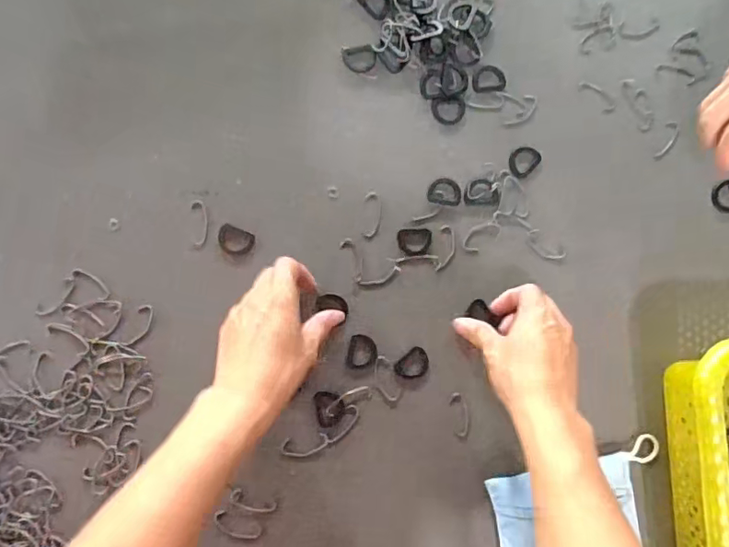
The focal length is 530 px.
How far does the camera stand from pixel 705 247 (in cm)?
47.4

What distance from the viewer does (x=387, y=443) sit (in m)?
0.438

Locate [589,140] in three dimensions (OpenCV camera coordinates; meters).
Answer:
(0.198, -0.117, 0.470)

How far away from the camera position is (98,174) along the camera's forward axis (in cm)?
44.6

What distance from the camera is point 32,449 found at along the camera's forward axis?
0.419 meters

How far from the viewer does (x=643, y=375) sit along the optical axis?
1.530ft

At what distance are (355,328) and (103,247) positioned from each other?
0.713 ft

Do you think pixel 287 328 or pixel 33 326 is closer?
pixel 287 328

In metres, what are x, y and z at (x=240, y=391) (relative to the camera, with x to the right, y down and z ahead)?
(-0.078, 0.075, 0.338)

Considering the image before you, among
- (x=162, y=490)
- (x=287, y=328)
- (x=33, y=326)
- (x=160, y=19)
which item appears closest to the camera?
(x=162, y=490)

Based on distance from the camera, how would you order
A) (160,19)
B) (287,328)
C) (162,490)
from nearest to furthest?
(162,490), (287,328), (160,19)

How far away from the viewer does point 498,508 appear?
434mm

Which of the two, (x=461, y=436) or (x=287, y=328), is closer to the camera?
(x=287, y=328)

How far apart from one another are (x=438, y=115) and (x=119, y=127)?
0.276 m

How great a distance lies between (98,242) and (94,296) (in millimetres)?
45

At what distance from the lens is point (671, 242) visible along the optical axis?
46.6 centimetres

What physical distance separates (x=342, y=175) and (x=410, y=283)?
108 mm

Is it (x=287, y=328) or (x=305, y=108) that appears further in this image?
(x=305, y=108)

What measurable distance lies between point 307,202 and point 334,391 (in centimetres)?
16.0

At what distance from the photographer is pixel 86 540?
0.274 m

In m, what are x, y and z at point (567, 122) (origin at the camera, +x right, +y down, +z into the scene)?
(0.179, -0.133, 0.470)

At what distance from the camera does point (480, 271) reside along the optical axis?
45.7 cm

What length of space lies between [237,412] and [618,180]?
14.84 inches
